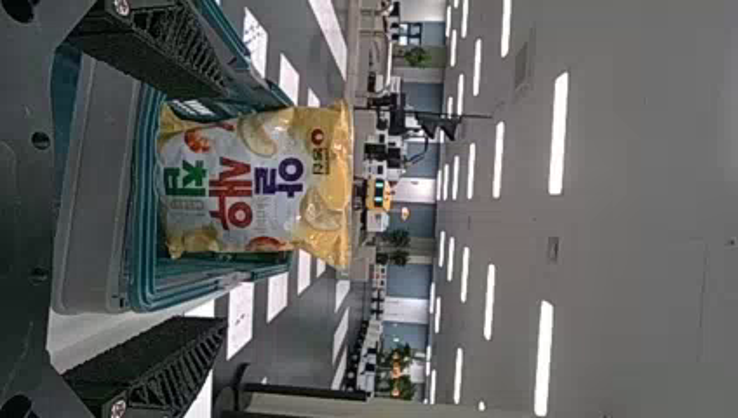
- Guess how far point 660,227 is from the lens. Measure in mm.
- Approximately 2384 mm.
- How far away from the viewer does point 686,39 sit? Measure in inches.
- The depth is 89.8 in.
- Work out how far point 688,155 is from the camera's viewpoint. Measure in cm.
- Looks like 218.5 cm.
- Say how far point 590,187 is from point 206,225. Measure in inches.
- Best guess: 140.7 in.
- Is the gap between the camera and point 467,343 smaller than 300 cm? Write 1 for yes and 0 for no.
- 0
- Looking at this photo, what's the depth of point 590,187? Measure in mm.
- Looks like 3284 mm.
